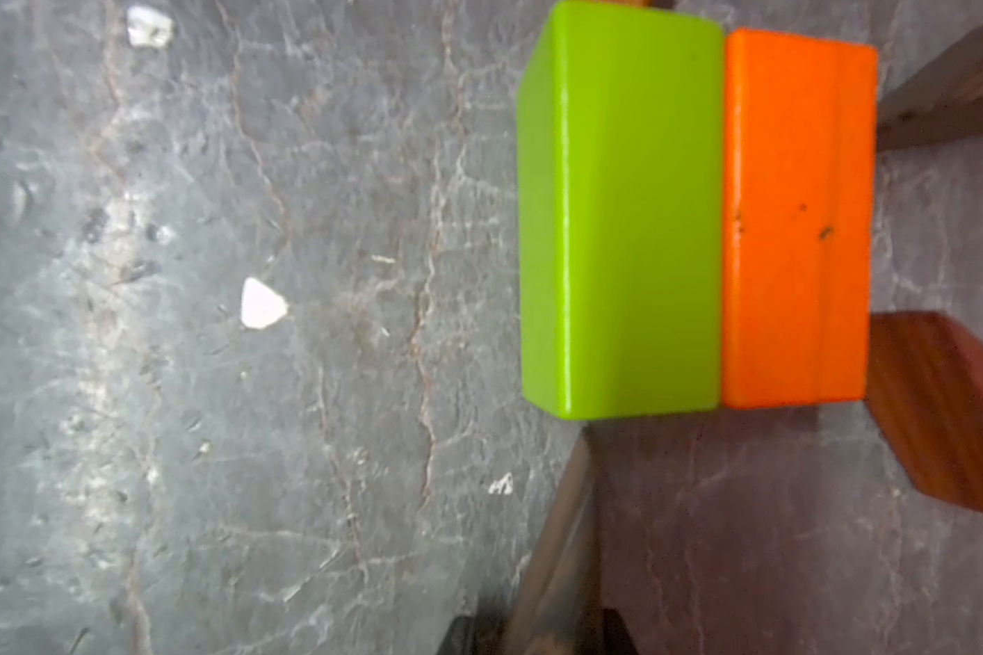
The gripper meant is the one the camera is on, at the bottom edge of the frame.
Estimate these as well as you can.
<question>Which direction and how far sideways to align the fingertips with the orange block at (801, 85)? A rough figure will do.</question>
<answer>Around 5 cm right.</answer>
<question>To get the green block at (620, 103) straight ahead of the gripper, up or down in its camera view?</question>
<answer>Should be up.</answer>
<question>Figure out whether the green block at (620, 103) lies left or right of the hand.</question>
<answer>I'd say right.</answer>
